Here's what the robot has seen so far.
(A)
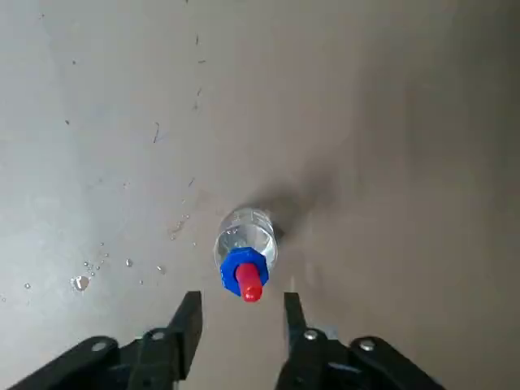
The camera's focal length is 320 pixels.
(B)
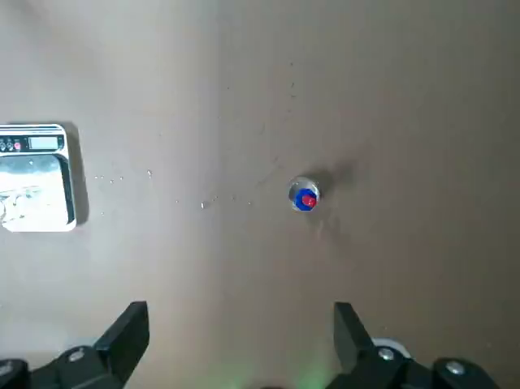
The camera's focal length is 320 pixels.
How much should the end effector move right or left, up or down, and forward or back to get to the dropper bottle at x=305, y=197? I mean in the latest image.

right: 76 millimetres / up: 13 millimetres / forward: 343 millimetres

